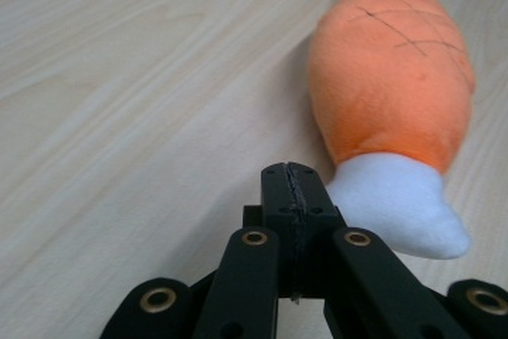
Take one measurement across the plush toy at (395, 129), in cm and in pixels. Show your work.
Physical size ≈ 5.8 cm
Edge pixels: (321, 129), (466, 129)
Apparent size = 466 - 321 = 145 px
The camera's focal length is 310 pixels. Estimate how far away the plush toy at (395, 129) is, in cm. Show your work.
Depth = focal length * physical size / apparent size = 310 * 5.8 / 145 = 12.4 cm
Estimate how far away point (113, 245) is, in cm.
12.2
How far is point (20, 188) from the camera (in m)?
0.13
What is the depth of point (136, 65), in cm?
16.6
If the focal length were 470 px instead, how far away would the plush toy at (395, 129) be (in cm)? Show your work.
Depth = focal length * physical size / apparent size = 470 * 5.8 / 145 = 18.8 cm
